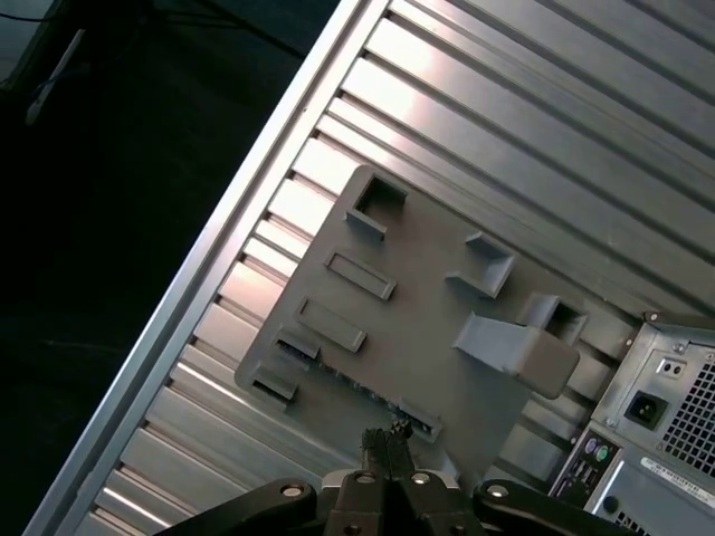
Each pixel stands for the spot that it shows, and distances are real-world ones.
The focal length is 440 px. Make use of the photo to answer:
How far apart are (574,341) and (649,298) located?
103 mm

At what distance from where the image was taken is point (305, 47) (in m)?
1.130

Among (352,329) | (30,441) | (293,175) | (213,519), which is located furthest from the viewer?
(30,441)

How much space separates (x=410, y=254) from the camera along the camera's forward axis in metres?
0.359

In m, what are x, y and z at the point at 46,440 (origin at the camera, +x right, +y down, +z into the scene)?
(-0.794, 0.428, 1.124)

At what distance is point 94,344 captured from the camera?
1.128m

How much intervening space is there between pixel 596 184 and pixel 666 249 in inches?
3.19

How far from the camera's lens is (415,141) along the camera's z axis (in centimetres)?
36.9

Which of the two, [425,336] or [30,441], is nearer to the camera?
[425,336]

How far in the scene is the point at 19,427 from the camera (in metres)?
1.121

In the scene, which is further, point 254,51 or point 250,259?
point 254,51

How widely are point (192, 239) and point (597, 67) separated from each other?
39.03 inches

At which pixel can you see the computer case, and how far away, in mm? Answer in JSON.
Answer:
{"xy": [670, 392], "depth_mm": 315}

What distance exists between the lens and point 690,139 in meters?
0.370

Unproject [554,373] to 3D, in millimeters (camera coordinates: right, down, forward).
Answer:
(99, 50, 220)

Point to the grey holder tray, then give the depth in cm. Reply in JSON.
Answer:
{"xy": [425, 303], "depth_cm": 35.8}

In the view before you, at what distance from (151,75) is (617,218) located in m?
1.186

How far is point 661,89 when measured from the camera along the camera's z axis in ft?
1.212

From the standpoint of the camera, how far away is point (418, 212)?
0.361 metres
